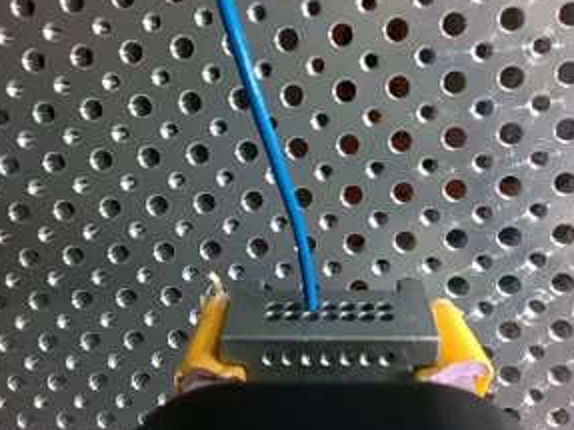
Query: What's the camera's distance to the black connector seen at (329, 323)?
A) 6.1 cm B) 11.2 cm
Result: B
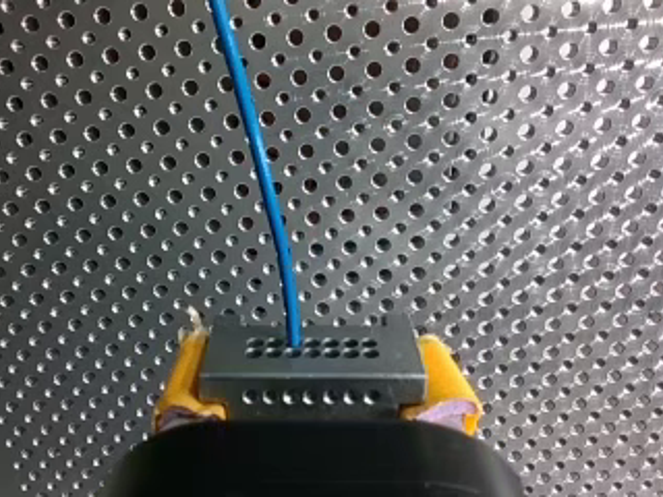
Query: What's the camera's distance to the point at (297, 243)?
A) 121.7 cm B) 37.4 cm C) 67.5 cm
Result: B
